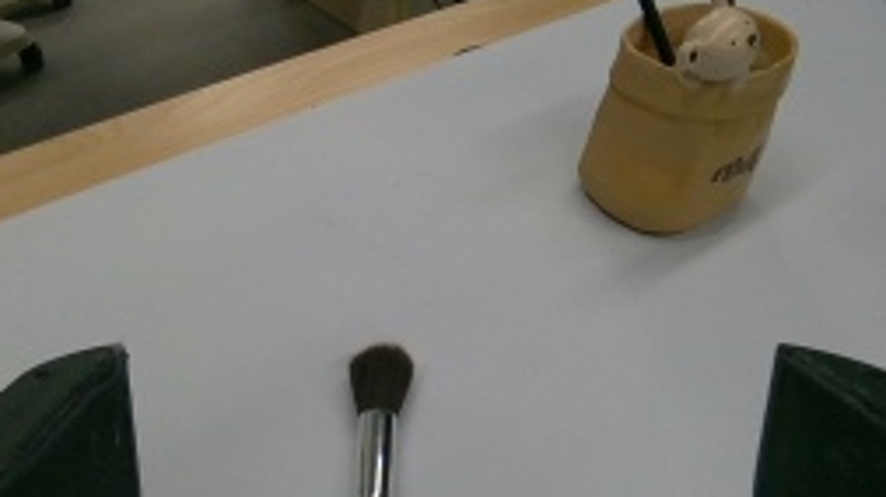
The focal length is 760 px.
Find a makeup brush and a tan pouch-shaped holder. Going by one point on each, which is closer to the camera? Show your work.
Makeup brush: at (379, 365), depth ≈ 28.0 cm
Tan pouch-shaped holder: at (681, 134), depth ≈ 31.6 cm
Comparison: 28.0 < 31.6
Closer to the camera: makeup brush
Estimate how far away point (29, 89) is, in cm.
168.8
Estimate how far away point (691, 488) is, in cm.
26.0
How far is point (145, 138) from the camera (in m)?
0.459
